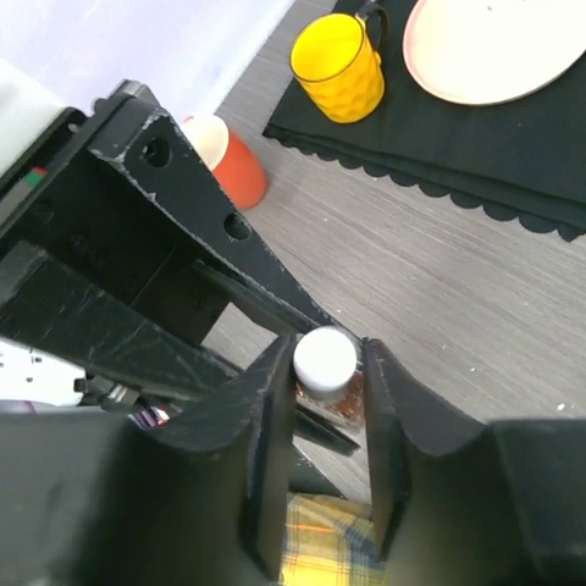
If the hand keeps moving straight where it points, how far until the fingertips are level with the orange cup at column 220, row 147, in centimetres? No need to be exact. Roughly 38 centimetres.
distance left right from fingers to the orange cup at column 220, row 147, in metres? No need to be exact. It comes to 0.13 metres left.
